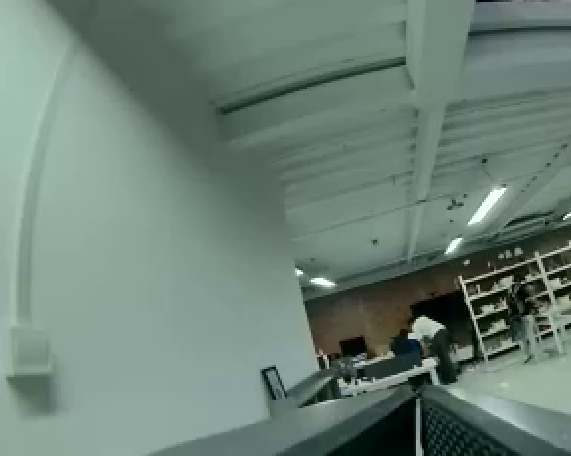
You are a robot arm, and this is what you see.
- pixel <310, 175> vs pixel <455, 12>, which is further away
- Pixel <310, 175>.
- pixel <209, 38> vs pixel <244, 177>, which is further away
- Pixel <244, 177>.
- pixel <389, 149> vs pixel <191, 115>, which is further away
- Pixel <389, 149>.
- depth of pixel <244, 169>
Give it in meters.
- 2.01 metres.
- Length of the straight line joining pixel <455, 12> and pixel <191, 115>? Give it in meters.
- 1.27 metres.
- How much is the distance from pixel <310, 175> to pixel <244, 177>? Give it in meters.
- 0.85 metres.
